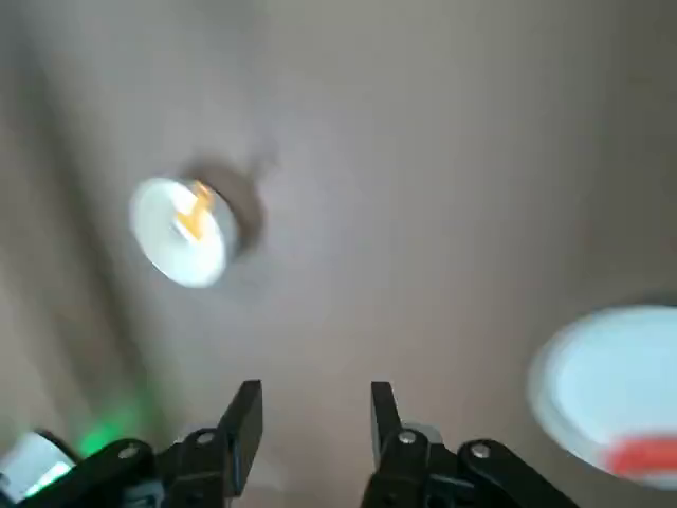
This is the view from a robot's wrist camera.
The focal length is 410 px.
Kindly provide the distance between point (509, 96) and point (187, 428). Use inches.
25.6
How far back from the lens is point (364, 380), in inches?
18.9
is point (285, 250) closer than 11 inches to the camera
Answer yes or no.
no
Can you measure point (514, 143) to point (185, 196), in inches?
12.6
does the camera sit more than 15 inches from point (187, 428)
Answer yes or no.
yes
